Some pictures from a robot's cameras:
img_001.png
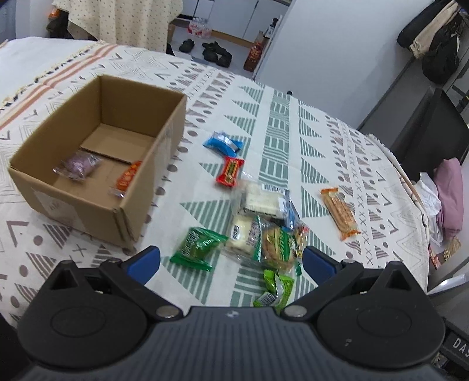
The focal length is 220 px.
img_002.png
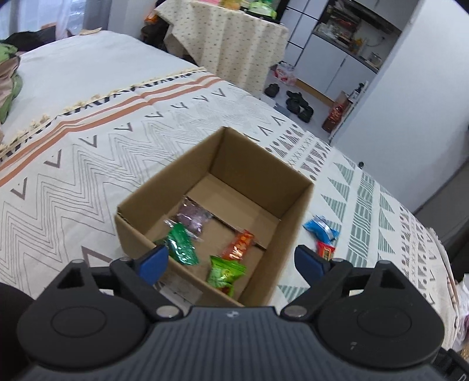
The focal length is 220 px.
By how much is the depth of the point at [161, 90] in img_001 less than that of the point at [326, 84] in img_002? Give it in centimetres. 190.4
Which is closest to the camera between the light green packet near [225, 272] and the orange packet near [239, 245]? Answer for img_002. light green packet
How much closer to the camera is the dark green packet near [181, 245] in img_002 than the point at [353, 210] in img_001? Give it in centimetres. 17.3
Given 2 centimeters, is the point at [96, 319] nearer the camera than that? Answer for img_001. nope
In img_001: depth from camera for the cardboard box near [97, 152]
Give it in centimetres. 26.7
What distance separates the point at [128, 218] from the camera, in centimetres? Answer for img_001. 16.6
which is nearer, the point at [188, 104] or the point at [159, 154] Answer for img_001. point at [159, 154]
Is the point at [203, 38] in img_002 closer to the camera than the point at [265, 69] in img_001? yep
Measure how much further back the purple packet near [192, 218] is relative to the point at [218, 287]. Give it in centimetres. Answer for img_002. 4.6
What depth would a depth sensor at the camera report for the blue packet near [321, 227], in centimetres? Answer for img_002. 34.3
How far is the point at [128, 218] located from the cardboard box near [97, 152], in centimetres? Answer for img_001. 16.9
